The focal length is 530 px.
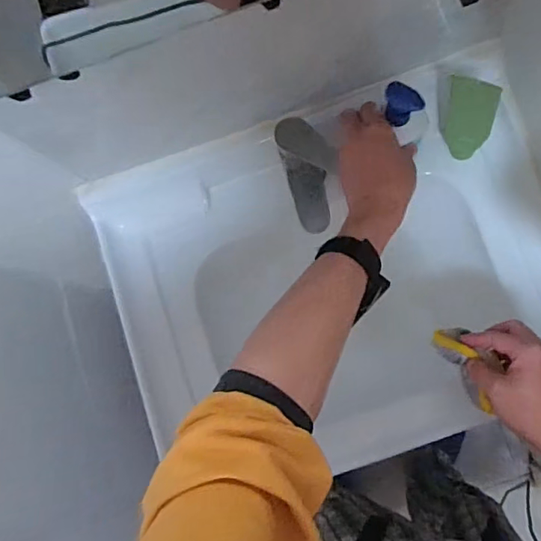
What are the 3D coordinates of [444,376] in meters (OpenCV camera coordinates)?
(0.255, 0.154, 0.734)

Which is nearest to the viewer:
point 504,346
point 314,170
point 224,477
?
point 224,477

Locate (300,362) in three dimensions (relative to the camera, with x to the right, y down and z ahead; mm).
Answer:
(29, 77, 443)

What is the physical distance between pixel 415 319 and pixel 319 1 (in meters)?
0.436

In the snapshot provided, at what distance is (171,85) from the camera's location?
2.248 ft

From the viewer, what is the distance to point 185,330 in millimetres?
796

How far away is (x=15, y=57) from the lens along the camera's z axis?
1.958 metres

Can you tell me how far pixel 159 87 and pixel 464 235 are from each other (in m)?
0.447

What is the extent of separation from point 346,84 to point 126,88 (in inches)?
10.64

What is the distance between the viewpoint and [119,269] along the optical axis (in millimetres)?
791

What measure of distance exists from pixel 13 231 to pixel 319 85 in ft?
1.900

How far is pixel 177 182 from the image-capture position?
788mm

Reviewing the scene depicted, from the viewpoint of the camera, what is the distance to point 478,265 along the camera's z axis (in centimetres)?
72.3

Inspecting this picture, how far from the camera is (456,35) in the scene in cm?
66.4

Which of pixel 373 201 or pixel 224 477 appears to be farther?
pixel 373 201

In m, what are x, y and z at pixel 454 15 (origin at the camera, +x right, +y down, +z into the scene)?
(0.237, -0.322, 0.647)

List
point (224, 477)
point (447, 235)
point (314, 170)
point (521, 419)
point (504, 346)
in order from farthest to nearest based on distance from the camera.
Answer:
point (447, 235) → point (314, 170) → point (504, 346) → point (521, 419) → point (224, 477)

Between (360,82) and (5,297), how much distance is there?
69.2 cm

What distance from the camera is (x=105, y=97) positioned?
2.192 feet

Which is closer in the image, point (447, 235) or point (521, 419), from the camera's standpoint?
point (521, 419)

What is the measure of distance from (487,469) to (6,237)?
3.891 feet

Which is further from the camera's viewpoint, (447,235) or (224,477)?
(447,235)

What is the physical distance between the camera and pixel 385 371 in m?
0.758
